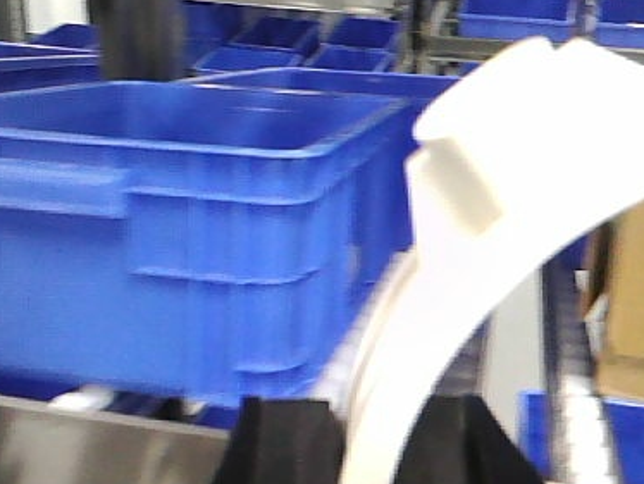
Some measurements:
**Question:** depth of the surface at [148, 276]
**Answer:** 20.7 in.

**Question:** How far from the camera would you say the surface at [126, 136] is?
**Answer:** 37.4 in.

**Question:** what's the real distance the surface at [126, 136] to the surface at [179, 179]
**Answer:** 18.5 in.

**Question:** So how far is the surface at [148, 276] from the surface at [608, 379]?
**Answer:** 12.9 in.

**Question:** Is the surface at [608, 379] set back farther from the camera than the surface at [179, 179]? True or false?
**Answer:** True.

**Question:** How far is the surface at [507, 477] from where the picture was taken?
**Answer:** 3.6 in.

